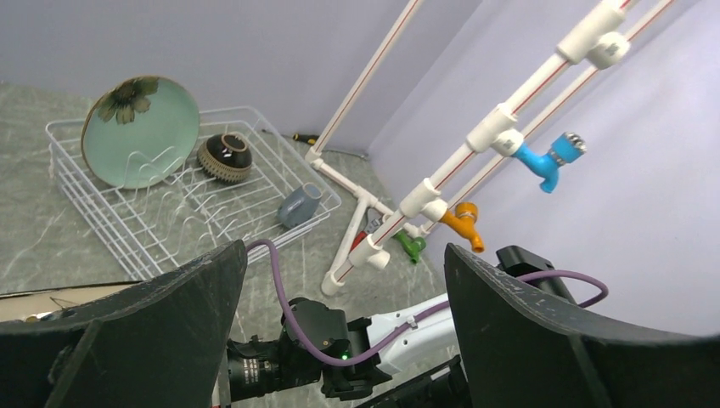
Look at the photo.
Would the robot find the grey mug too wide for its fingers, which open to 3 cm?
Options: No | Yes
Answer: Yes
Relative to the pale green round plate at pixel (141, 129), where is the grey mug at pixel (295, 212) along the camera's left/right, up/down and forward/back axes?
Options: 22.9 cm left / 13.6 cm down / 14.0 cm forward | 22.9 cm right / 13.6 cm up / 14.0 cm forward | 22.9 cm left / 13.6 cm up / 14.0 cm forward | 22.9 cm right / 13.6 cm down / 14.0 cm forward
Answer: 22.9 cm right / 13.6 cm down / 14.0 cm forward
